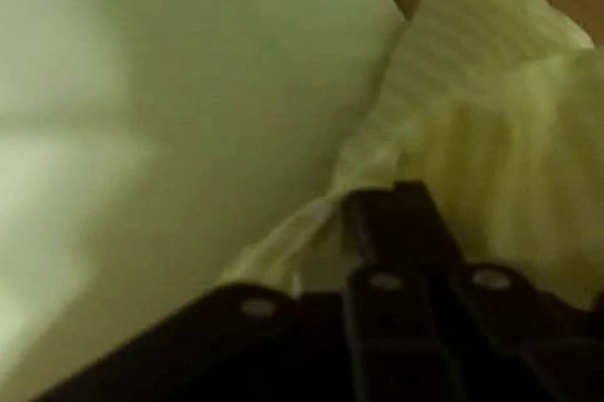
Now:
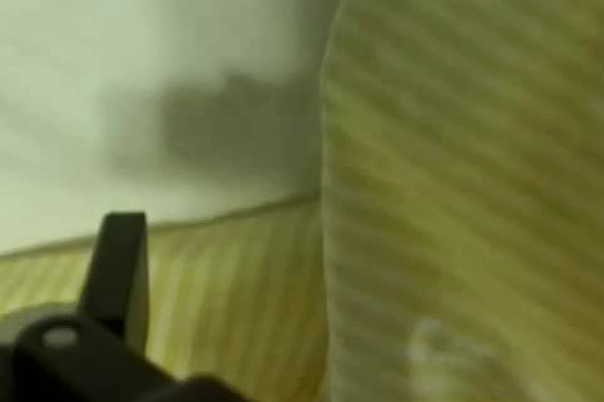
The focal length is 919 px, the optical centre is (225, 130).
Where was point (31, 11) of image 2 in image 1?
out of view
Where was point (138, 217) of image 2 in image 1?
on the gripper
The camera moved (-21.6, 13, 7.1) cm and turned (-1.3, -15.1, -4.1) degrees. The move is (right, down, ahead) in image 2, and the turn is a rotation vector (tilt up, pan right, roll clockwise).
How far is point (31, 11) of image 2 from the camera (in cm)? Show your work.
Same point in image 1: out of view, so can't triangulate
Depth ≈ 26.5 cm
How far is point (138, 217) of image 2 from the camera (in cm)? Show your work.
Same point in image 1: it moves with the camera, so can't triangulate
Depth ≈ 15.4 cm
